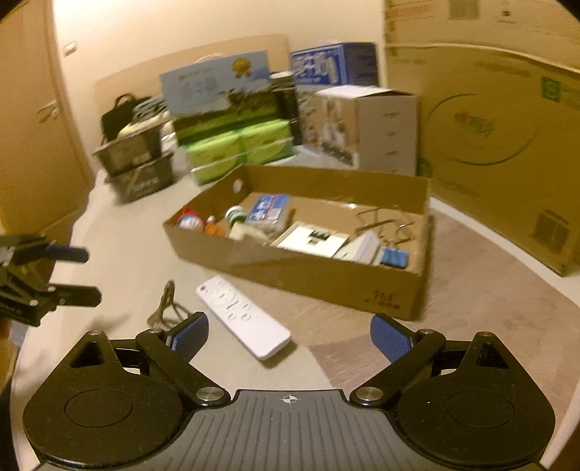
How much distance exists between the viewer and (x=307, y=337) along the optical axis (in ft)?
0.85

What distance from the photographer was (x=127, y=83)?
3.919ft

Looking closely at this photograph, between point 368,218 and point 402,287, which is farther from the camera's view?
point 368,218

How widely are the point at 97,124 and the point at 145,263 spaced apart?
154.2cm

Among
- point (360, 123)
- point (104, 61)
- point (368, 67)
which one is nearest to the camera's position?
point (360, 123)

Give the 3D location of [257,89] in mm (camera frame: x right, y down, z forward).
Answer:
(-79, -406, 595)

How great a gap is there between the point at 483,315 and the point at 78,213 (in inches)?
82.53

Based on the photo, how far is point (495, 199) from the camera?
31.5 cm

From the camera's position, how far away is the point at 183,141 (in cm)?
59.5

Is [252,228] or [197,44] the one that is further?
[197,44]

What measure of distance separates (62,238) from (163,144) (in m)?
1.53

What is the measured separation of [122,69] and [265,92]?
4.261 ft

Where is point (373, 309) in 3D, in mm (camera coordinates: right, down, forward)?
(87, 60, 266)

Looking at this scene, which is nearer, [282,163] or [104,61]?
[282,163]

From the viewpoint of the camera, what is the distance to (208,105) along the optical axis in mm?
571

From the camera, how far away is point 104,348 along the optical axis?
67mm

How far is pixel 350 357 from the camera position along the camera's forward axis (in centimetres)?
23.5

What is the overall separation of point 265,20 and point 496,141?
187.3cm

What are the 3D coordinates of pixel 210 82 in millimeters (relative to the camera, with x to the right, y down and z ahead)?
(-187, -403, 540)

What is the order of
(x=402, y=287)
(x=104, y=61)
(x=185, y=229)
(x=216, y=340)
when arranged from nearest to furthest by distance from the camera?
(x=402, y=287) < (x=216, y=340) < (x=185, y=229) < (x=104, y=61)

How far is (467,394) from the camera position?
0.05 m

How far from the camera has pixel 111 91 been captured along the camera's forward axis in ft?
3.85

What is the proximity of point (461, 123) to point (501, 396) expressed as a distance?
0.41 metres
